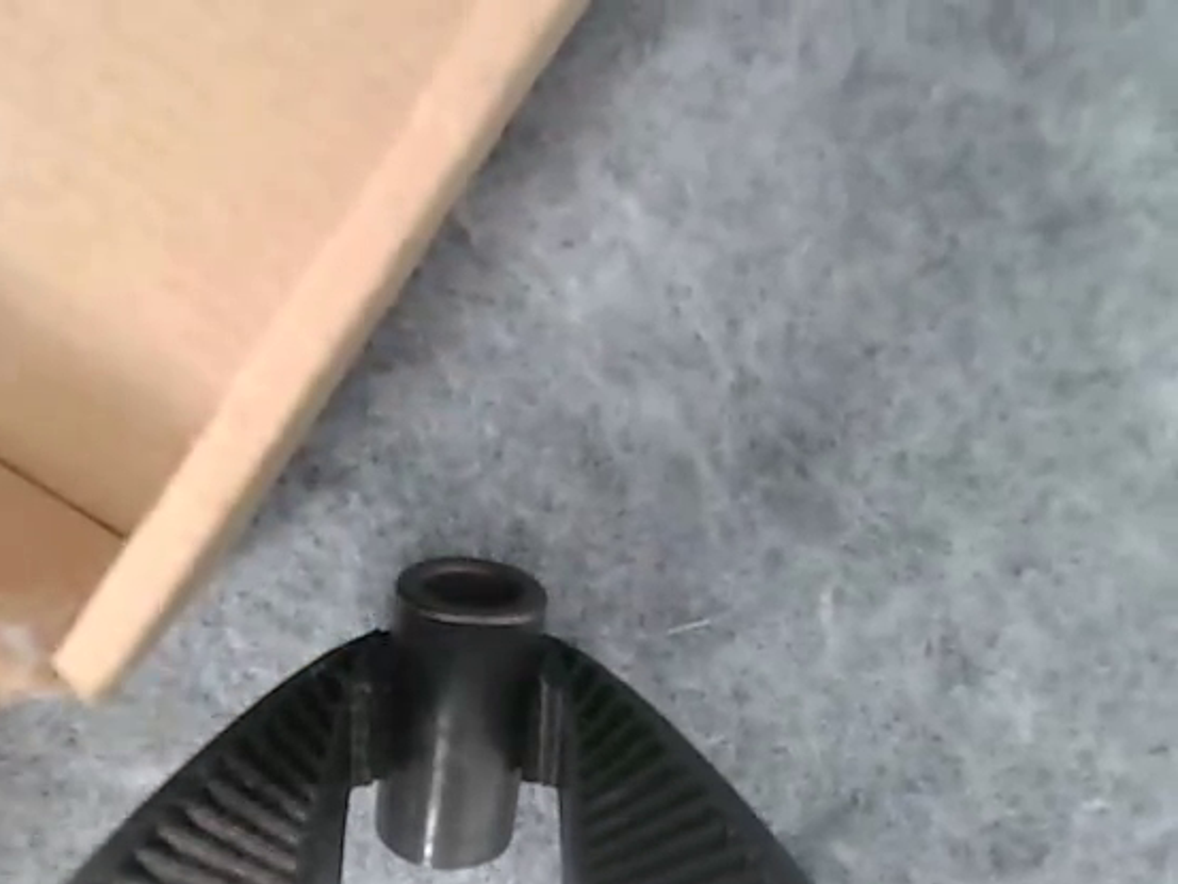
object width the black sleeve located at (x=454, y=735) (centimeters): 2.0
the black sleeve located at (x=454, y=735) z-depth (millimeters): 111
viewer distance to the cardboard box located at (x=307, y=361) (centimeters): 8.4
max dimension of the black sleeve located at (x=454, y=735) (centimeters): 3.7
